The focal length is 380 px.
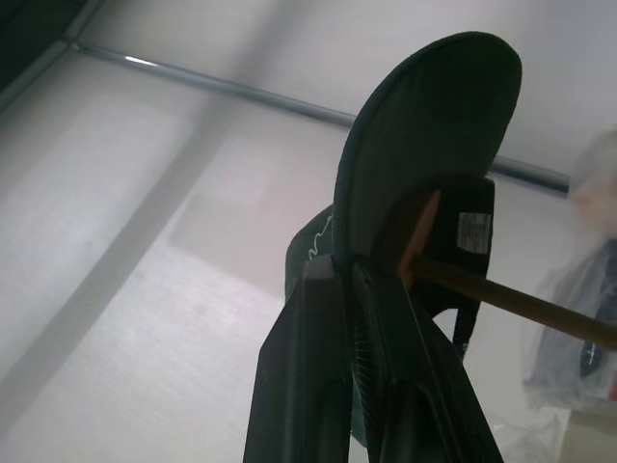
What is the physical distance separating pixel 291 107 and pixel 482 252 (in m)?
0.739

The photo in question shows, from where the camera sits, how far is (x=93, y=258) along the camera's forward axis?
29.53 inches

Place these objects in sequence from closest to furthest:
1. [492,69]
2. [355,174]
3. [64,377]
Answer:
[355,174]
[492,69]
[64,377]

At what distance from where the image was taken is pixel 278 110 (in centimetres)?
85.7

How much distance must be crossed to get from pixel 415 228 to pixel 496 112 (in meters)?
0.058

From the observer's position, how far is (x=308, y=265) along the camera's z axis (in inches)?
3.55

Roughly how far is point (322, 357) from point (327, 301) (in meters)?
0.014

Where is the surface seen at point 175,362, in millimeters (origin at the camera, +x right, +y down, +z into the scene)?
(-220, 216, 631)

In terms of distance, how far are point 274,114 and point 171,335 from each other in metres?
0.511

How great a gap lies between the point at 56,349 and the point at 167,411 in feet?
0.816

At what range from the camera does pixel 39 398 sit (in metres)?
0.640

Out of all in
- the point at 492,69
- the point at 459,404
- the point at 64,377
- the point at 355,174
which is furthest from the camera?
the point at 64,377

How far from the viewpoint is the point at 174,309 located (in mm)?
678

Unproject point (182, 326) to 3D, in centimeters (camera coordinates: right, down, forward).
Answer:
(-21.8, 16.3, 65.9)

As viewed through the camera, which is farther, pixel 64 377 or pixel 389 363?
pixel 64 377

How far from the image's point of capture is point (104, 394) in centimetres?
62.6

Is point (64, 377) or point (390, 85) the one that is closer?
point (390, 85)

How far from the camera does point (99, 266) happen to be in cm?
74.0

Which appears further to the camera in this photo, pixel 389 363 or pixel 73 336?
pixel 73 336

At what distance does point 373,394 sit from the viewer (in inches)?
2.57

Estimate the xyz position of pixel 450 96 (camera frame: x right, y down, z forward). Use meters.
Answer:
(0.049, -0.047, 0.130)

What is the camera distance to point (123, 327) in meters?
0.674

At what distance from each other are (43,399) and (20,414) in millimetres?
43
